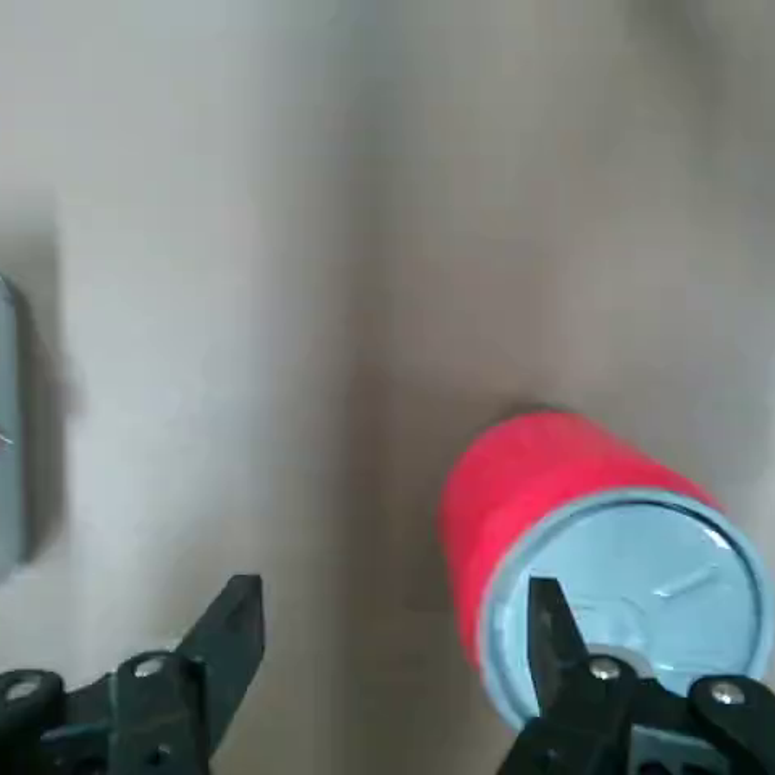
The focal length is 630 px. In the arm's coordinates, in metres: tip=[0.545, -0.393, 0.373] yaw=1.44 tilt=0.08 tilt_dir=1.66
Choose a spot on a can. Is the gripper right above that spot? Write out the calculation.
Can: at (548, 496)
Spot straight below the gripper: (395, 407)
Offset right in the image ≈ 0.085 m
Offset up in the image ≈ -0.028 m
Image right, in the arm's axes = (cos(yaw), sin(yaw)) = (cos(1.44), sin(1.44)) = (0.130, 0.991)
Image up, in the arm's axes = (-sin(yaw), cos(yaw)) = (-0.991, 0.130)
Move = offset right · image right + offset up · image up = 0.085 · (0.130, 0.991) + (-0.028) · (-0.991, 0.130) = (0.039, 0.081) m
Goal = tip + move = (0.545, -0.393) + (0.039, 0.081) = (0.584, -0.312) m
Distance to move = √(0.039² + 0.081²) = 0.090 m
Lined up (within 0.02 m)? 0.090 ≥ 0.02, so no
